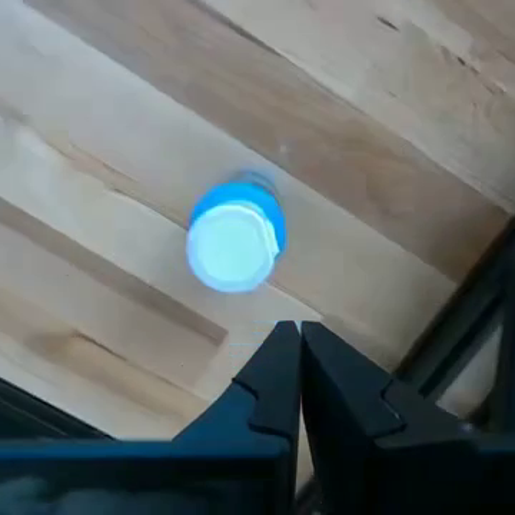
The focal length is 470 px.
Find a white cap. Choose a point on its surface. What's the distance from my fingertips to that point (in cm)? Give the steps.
Where the fingertips would meet: at (306, 335), depth ≈ 10.9 cm
White cap: at (233, 251), depth ≈ 13.7 cm
Ahead = object depth − fingertip depth = 13.7 − 10.9 = 2.8 cm
Right of the fingertips ≈ -1.9 cm
Down from the fingertips ≈ -2.0 cm
Distance = √(ahead² + right² + down²) = √(2.8² + (-1.9)² + (-2.0)²) = 3.9 cm
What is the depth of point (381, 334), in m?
0.252
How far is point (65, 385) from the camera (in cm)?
26.1
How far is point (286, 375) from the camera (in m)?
0.075
